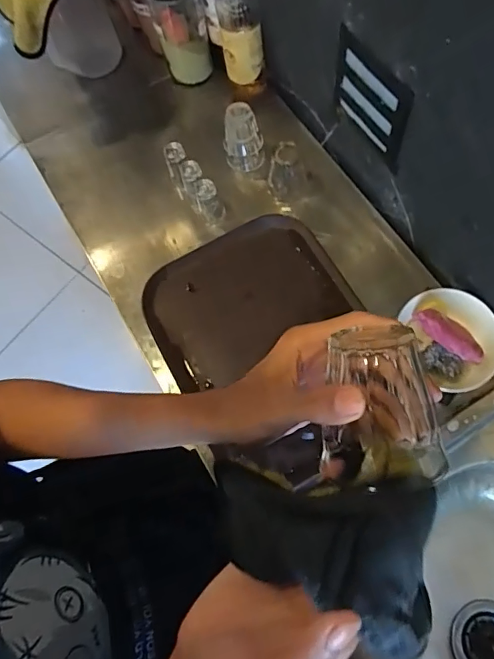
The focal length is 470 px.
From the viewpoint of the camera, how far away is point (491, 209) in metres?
0.540

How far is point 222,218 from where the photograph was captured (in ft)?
2.800

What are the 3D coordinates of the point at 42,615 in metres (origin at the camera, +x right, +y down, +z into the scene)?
(-0.135, 0.192, 0.333)

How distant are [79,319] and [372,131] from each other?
4.369 feet

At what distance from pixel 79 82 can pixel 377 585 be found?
3.425ft

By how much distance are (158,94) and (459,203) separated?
0.645 m

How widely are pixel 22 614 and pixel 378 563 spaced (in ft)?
0.776

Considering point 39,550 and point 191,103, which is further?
point 191,103

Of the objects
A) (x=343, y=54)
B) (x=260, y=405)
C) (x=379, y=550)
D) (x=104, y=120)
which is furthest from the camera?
(x=104, y=120)

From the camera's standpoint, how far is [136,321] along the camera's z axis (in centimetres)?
78.3

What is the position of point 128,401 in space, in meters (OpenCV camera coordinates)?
(-0.087, 0.053, 0.362)

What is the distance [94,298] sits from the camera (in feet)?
5.669

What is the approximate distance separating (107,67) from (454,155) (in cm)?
74.9

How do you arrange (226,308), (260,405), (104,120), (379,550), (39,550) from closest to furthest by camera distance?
1. (379,550)
2. (260,405)
3. (39,550)
4. (226,308)
5. (104,120)

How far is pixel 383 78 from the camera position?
588mm

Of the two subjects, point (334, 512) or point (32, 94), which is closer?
point (334, 512)

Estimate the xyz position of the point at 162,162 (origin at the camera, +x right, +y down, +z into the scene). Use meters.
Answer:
(-0.153, -0.310, 0.884)

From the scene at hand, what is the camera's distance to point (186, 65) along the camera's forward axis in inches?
35.12

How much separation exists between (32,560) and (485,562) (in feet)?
2.195

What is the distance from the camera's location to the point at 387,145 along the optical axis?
66.4 cm

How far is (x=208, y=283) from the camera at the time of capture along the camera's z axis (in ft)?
2.582

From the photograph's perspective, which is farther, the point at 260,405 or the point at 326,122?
the point at 326,122

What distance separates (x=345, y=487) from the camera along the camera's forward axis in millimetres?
260
